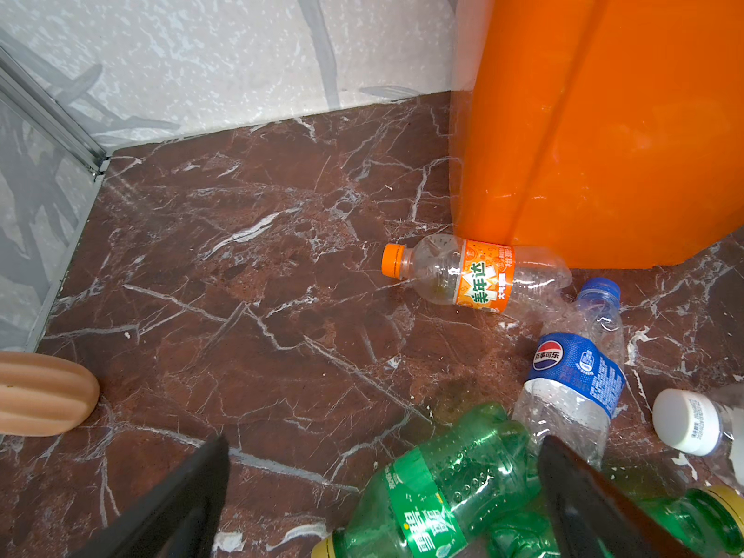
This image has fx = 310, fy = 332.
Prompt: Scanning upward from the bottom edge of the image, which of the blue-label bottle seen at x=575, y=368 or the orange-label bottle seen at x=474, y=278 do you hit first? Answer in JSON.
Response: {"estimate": "the blue-label bottle"}

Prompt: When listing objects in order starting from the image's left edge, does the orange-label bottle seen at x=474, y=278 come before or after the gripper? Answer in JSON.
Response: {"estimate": "after"}

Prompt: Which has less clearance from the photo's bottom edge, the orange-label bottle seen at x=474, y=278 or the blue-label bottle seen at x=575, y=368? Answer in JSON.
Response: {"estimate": "the blue-label bottle"}

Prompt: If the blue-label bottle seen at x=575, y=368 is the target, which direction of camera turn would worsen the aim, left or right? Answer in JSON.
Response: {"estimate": "left"}

